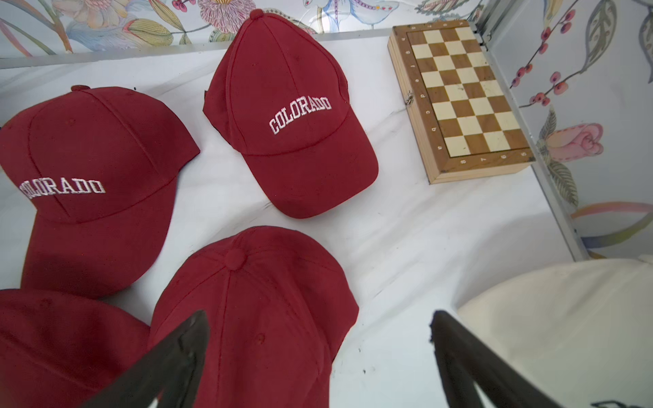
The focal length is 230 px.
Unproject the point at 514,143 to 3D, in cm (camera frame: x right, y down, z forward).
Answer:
(24.5, -6.0, 28.5)

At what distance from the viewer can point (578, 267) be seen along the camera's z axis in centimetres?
19.9

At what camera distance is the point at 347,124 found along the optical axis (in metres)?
0.30

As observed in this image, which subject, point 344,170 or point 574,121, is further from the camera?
point 574,121

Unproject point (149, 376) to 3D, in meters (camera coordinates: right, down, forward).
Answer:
(-0.048, 0.048, 0.064)

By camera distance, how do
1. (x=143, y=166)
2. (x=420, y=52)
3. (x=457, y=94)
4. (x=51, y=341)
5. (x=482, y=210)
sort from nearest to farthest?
(x=51, y=341)
(x=143, y=166)
(x=482, y=210)
(x=457, y=94)
(x=420, y=52)

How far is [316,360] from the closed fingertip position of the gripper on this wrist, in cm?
12.4

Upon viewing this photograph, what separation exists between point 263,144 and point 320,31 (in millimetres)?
272

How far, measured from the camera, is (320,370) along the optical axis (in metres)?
0.20

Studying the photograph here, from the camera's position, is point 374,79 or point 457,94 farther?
point 374,79

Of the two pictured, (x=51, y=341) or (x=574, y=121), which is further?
(x=574, y=121)

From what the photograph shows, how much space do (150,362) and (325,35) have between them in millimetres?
471

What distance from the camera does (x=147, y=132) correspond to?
254 millimetres

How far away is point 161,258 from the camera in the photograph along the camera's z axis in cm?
26.8

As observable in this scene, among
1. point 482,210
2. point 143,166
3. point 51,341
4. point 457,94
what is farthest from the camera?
point 457,94

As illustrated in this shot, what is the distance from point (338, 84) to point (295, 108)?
0.283ft

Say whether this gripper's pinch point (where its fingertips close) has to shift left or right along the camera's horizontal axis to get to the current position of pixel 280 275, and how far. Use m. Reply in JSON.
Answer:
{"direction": "left", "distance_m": 0.033}

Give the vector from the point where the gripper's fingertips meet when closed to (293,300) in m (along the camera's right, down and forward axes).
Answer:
(-0.022, 0.031, 0.096)

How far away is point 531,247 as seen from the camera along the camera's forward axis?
0.27 m

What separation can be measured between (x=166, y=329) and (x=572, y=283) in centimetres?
33.9

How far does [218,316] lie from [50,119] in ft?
0.79

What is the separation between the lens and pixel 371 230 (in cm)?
28.1

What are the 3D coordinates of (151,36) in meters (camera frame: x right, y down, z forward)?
(-0.292, -0.258, 0.396)

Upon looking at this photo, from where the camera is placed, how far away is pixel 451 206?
291mm

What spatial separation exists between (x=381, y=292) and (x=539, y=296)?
14.0cm

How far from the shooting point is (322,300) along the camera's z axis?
0.741ft

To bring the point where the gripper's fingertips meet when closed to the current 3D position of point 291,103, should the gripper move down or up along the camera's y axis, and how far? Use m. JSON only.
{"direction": "up", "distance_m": 0.146}
